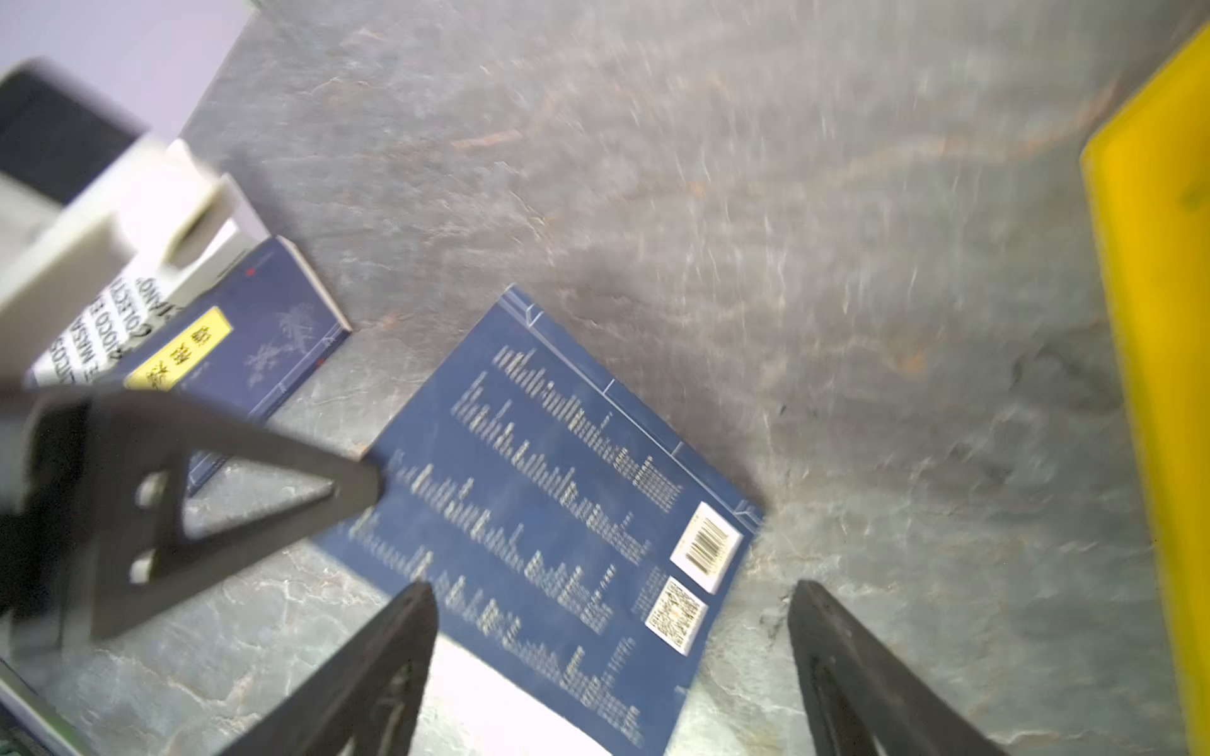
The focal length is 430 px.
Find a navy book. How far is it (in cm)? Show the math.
Location: (573, 531)
Endpoints: (404, 407), (711, 624)
Span in pixels = sqrt((711 - 404)^2 + (624 - 407)^2) = 376 px
True span: about 17.8 cm
Depth = focal length * true span / span in pixels = 430 * 17.8 / 376 = 20.4 cm
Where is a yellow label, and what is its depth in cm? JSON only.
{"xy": [195, 342], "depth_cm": 37.5}
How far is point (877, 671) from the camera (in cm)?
6.6
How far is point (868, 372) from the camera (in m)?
0.257
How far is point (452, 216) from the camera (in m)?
0.373
